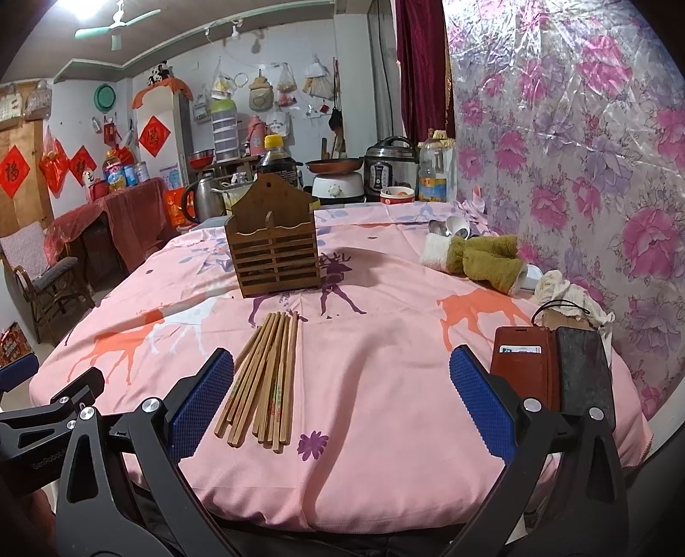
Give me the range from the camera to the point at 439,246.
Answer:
Roughly 0.449 m.
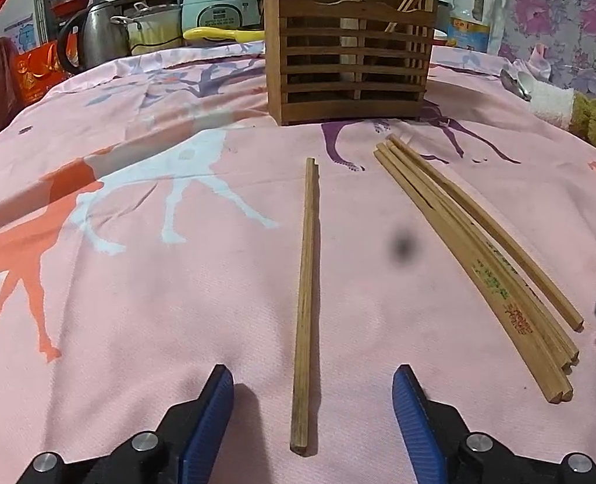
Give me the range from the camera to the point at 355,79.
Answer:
Roughly 0.292 m.
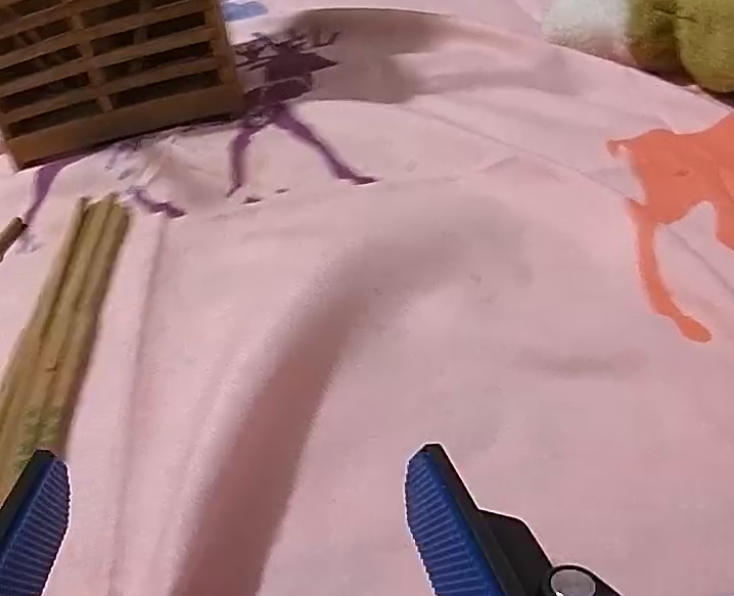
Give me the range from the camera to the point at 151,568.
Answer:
Roughly 0.138 m.
